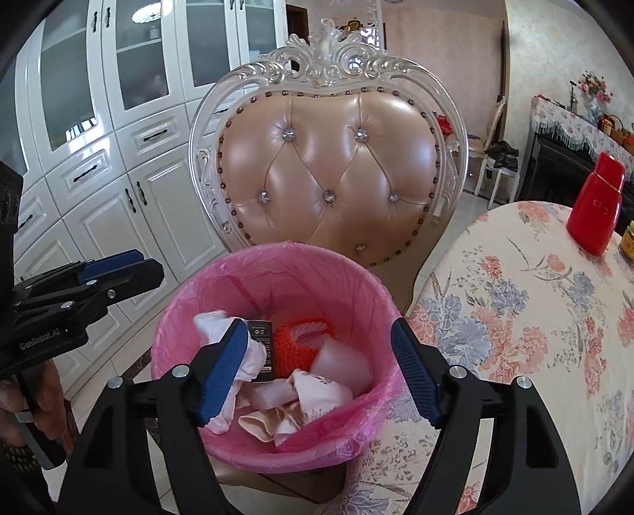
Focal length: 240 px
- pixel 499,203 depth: 1.91 meters
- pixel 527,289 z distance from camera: 0.25 meters
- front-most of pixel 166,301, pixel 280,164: pixel 280,164
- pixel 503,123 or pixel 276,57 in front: pixel 276,57
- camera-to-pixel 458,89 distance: 2.45 meters
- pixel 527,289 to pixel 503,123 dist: 2.56 meters
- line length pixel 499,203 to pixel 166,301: 2.91 meters
